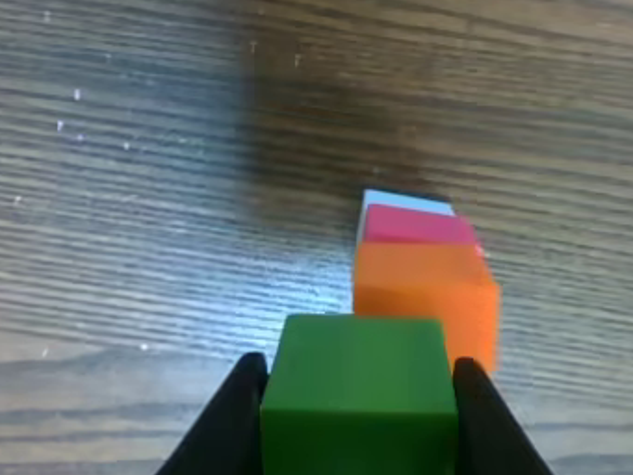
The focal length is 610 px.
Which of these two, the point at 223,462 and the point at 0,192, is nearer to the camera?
the point at 223,462

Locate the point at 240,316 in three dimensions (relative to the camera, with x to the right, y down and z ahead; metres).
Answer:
(-0.024, 0.025, 0.194)

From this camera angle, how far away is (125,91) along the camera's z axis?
17.8 cm

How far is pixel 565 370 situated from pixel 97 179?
0.156 m

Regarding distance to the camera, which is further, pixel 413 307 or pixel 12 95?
pixel 12 95

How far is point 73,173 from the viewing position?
0.611 feet

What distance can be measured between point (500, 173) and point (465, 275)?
2.85 inches

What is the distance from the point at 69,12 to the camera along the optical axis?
0.570 feet

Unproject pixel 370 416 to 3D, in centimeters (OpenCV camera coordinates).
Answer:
(0.7, 2.3, 7.9)

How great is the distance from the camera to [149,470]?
21.2 cm

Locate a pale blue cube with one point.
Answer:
(407,201)

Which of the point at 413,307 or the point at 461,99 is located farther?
the point at 461,99

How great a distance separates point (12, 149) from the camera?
18.6 centimetres

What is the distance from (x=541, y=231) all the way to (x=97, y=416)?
155mm

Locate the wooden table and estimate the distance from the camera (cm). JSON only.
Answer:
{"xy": [39, 88], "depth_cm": 18.0}

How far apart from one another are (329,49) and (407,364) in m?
0.109

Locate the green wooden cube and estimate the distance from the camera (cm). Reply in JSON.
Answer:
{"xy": [359, 451], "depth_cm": 7.9}

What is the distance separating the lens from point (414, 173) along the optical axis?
17.7 centimetres

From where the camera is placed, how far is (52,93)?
180mm

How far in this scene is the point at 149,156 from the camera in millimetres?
183
